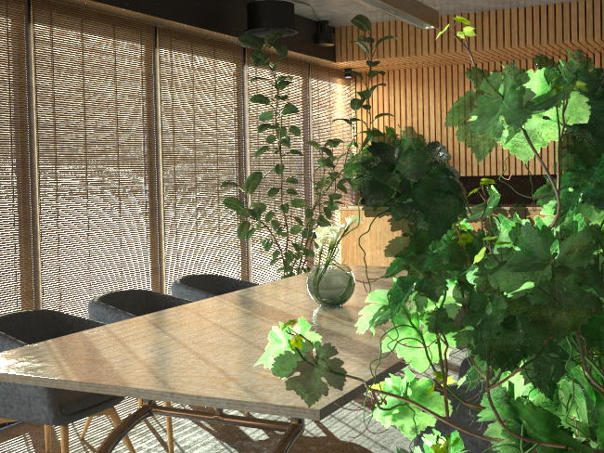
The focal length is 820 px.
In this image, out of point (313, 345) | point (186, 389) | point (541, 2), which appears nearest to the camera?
point (313, 345)

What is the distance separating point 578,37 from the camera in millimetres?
8680

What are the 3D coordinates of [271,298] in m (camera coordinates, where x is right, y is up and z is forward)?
(-0.20, -0.46, 5.34)

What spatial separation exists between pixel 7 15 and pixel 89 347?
2973 millimetres

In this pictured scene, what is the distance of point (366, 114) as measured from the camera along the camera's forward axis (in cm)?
1106

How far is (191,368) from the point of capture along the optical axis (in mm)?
3494

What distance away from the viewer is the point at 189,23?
24.0 ft

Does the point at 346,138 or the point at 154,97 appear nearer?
the point at 154,97

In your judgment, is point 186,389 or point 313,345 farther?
point 186,389

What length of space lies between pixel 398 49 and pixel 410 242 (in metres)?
8.91

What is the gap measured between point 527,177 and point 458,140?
984cm

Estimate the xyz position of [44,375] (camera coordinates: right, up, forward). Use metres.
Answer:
(-1.06, -0.61, 3.45)

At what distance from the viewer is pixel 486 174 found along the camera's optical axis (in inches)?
407

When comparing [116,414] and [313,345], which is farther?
[116,414]

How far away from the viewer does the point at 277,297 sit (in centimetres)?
537

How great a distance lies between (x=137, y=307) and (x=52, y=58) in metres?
2.00

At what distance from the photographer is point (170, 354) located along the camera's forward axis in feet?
12.4

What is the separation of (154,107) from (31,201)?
165cm

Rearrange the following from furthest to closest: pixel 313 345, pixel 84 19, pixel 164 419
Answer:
pixel 84 19
pixel 164 419
pixel 313 345

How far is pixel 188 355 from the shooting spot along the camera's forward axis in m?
3.74

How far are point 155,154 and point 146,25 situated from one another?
1126 millimetres

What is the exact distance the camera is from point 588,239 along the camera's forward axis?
26.4 inches

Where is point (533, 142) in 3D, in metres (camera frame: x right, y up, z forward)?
(0.25, 0.09, 0.86)
